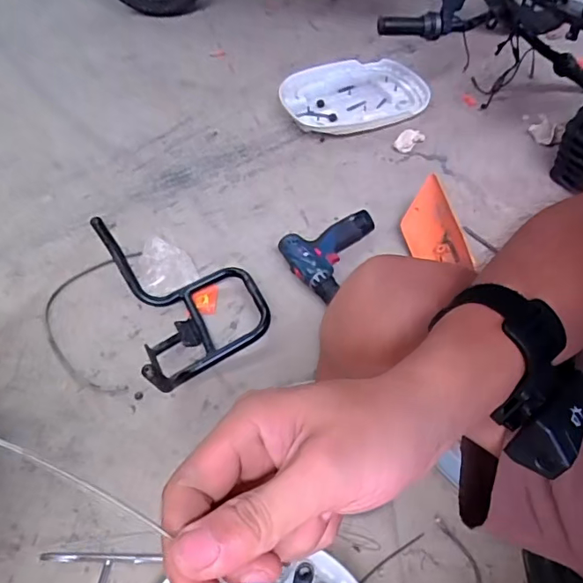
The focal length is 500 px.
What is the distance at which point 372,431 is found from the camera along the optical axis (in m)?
0.185

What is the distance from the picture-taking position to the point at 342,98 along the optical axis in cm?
133.7

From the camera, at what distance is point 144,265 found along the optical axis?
1006mm

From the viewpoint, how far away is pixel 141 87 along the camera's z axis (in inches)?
56.68

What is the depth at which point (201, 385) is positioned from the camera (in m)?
0.820

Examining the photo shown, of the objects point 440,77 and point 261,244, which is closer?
point 261,244

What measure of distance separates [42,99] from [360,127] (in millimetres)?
835

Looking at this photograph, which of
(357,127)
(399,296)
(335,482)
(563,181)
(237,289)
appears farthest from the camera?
(357,127)

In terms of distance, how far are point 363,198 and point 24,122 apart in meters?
0.862

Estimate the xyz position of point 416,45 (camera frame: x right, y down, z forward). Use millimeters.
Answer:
(372, -712, 1507)

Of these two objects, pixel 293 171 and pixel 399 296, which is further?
pixel 293 171

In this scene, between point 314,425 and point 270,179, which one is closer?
point 314,425

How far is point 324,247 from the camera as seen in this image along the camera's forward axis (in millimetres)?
958

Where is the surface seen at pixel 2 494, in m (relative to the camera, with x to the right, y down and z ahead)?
(-0.397, 0.286, 0.742)

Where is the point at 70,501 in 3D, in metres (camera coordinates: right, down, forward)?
(-0.302, 0.294, 0.725)

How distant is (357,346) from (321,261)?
583 mm

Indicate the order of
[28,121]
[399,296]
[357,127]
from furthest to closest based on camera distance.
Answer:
[28,121] → [357,127] → [399,296]

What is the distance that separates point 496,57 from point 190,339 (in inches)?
43.95

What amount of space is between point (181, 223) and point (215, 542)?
0.946 m

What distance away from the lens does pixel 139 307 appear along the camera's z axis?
935mm

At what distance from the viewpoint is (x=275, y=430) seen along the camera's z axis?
0.195 m

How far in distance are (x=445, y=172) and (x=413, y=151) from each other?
0.096m

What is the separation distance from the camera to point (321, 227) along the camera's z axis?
3.456 ft
